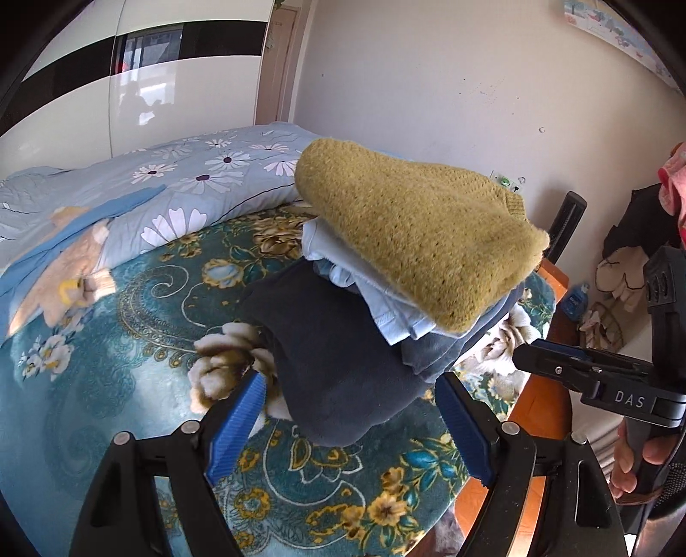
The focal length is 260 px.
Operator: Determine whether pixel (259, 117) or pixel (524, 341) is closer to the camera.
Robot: Pixel (524, 341)
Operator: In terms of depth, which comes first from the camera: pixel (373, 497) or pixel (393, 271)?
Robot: Pixel (393, 271)
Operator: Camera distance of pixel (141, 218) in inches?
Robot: 16.0 in
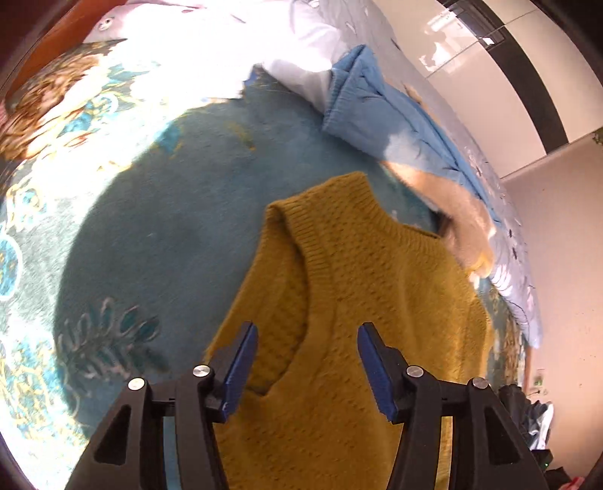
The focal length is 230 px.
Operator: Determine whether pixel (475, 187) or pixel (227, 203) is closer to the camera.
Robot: Pixel (227, 203)
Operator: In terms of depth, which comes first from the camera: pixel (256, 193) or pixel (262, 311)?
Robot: Pixel (262, 311)
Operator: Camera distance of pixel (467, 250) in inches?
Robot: 13.5 in
